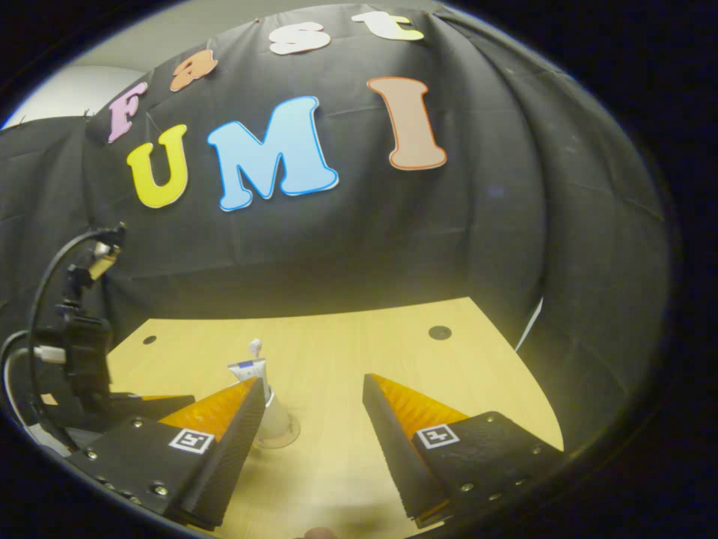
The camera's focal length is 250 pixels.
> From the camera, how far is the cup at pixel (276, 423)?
Along the camera's viewing axis, the cup at pixel (276, 423) is 28.4 cm out.
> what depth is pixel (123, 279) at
Relative to the camera, pixel (123, 279) sits at a depth of 67.5 cm.
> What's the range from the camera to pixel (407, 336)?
The distance between the lens and pixel (407, 336) is 54.9 cm.
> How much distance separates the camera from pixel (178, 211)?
Measured from the camera, pixel (178, 211) is 61.3 cm away.
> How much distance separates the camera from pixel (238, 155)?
Measured from the camera, pixel (238, 155) is 55.4 cm away.
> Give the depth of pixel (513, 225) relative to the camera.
Seen from the camera, pixel (513, 225) lies at a depth of 56.9 cm.
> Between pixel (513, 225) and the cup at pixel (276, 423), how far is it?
The vector from the cup at pixel (276, 423) to pixel (513, 225) has a length of 75.2 cm.
